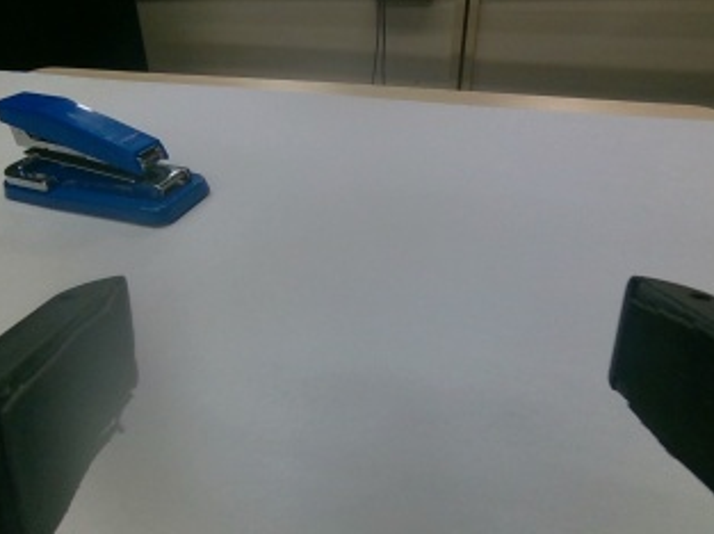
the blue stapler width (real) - 56 mm
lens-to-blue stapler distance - 288 mm
